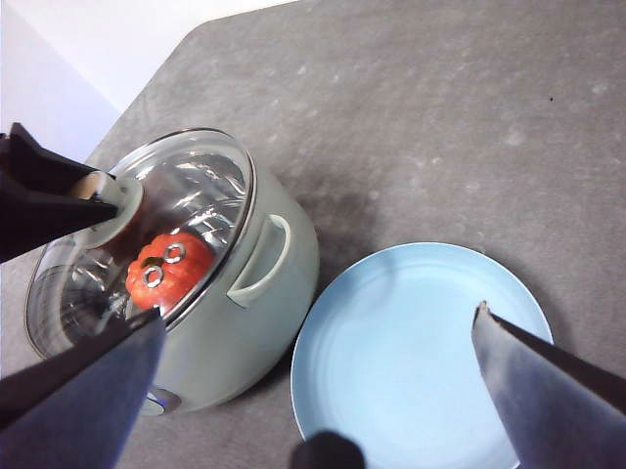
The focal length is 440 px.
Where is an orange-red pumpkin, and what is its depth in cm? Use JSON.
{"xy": [168, 271], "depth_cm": 38.9}
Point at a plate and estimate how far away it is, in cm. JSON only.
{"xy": [421, 362], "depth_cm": 35.0}
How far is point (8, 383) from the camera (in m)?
0.08
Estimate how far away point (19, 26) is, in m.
1.19
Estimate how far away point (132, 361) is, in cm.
10.5
